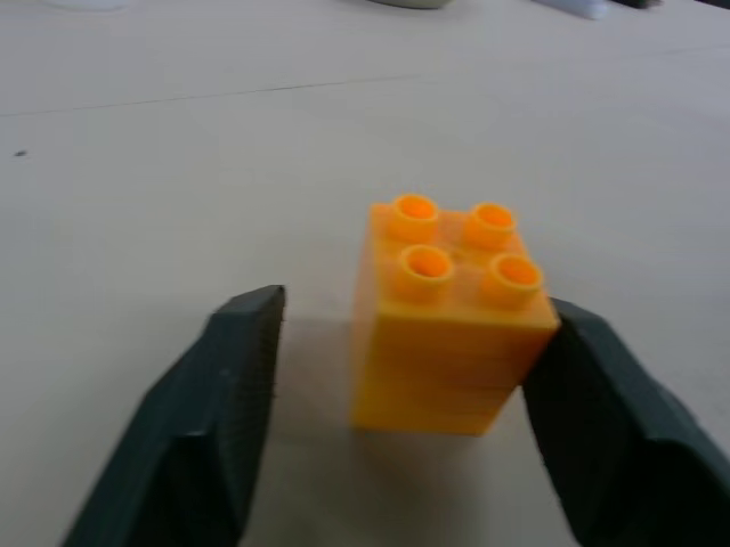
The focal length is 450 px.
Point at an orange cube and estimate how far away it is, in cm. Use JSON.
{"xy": [452, 319], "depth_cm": 7.5}
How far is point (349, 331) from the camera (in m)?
0.113
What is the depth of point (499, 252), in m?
0.089
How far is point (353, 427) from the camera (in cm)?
9.9
